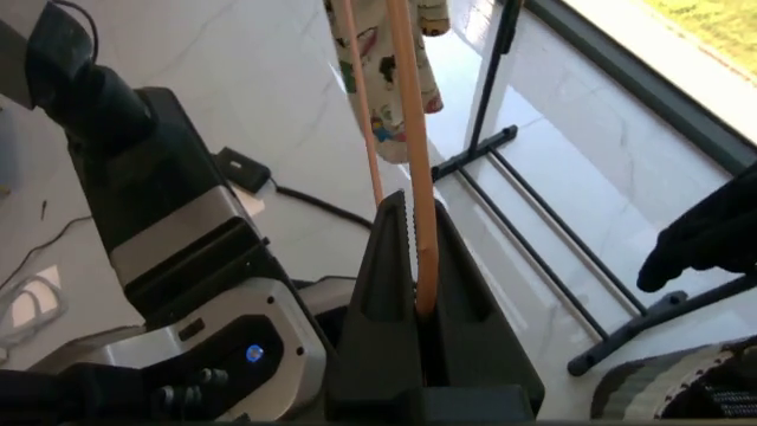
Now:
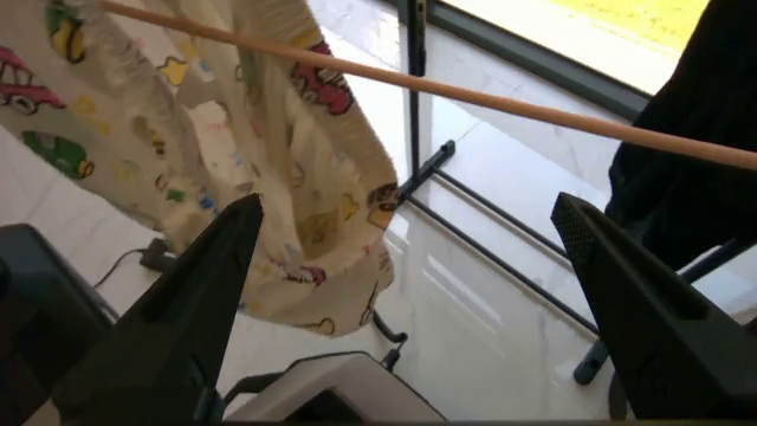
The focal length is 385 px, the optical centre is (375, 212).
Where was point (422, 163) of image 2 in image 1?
[481, 140]
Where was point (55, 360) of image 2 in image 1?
[179, 189]
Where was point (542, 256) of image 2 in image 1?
[570, 253]
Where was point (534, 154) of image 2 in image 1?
[592, 158]
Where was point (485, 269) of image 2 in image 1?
[513, 251]
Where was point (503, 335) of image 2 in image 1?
[513, 312]
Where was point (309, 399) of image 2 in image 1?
[331, 309]
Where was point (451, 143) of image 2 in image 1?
[513, 128]
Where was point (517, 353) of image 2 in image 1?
[521, 331]
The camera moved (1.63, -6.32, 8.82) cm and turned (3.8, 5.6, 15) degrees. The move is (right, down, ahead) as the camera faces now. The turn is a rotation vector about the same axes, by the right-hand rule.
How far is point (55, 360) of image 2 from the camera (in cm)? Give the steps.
Match in image 1: (179, 189)
Lens distortion: small
With the camera's turn undone = (179, 189) rotated by (-3.8, -5.6, -15) degrees = (133, 273)
Parallax in y = 273 - 360 = -87 px
Pixels from centre = 273 - 212 = 61 px
Depth = (focal length · move down - pixels from centre · move ahead) / parallax = (385 · (-6.32) - 61 · 8.82) / (-87) = (-2433.2 - 538.02) / (-87) = -2971.22 / (-87) = 34.2 cm
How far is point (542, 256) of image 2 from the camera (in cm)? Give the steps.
Match in image 1: (570, 253)
Lens distortion: small
With the camera's turn undone = (570, 253) rotated by (-3.8, -5.6, -15) degrees = (533, 231)
Parallax in y = 231 - 256 = -25 px
Pixels from centre = 231 - 212 = 19 px
Depth = (focal length · move down - pixels from centre · move ahead) / parallax = (385 · (-6.32) - 19 · 8.82) / (-25) = (-2433.2 - 167.58) / (-25) = -2600.78 / (-25) = 104.0 cm
